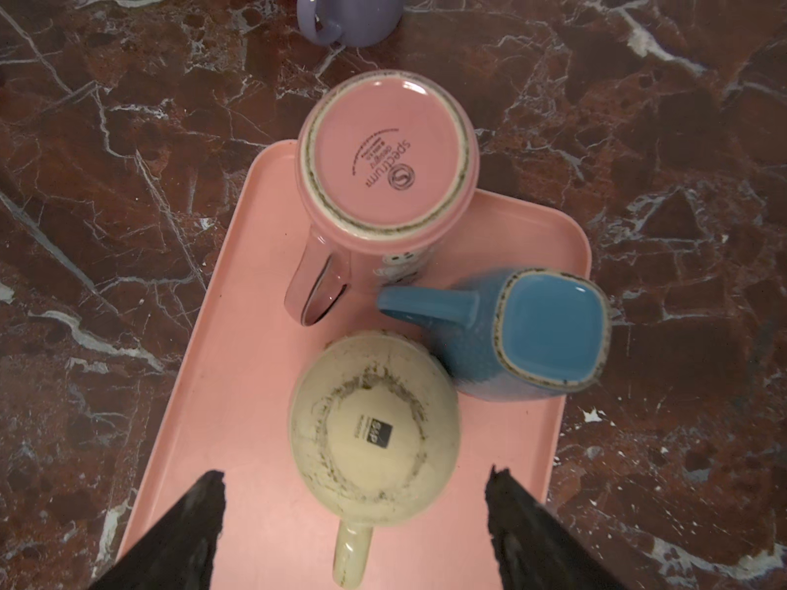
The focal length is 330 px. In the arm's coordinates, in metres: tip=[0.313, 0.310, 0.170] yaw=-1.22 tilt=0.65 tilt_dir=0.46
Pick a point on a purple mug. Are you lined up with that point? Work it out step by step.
Purple mug: at (359, 23)
Going straight down, the gripper lands at: (359, 436)
Error right in the picture ≈ 0.000 m
Error up in the picture ≈ 0.283 m
Picture right, in the arm's axes = (cos(yaw), sin(yaw)) = (cos(-1.22), sin(-1.22)) = (0.344, -0.939)
Picture up, in the arm's axes = (-sin(yaw), cos(yaw)) = (0.939, 0.344)
Move = error right × picture right + error up × picture up = 0.000 × (0.344, -0.939) + 0.283 × (0.939, 0.344) = (0.266, 0.097) m
Target = tip + move = (0.313, 0.310) + (0.266, 0.097) = (0.579, 0.407) m
Distance to move = √(0.266² + 0.097²) = 0.283 m
Lined up (within 0.02 m)? 0.283 ≥ 0.02, so no
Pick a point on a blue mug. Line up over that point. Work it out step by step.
Blue mug: at (519, 326)
Going straight down, the gripper lands at: (359, 436)
Error right in the picture ≈ 0.073 m
Error up in the picture ≈ 0.047 m
Picture right, in the arm's axes = (cos(yaw), sin(yaw)) = (cos(-1.22), sin(-1.22)) = (0.344, -0.939)
Picture up, in the arm's axes = (-sin(yaw), cos(yaw)) = (0.939, 0.344)
Move = error right × picture right + error up × picture up = 0.073 × (0.344, -0.939) + 0.047 × (0.939, 0.344) = (0.069, -0.052) m
Target = tip + move = (0.313, 0.310) + (0.069, -0.052) = (0.382, 0.258) m
Distance to move = √(0.069² + (-0.052)²) = 0.086 m
Already lined up (within 0.02 m)? 0.086 ≥ 0.02, so no
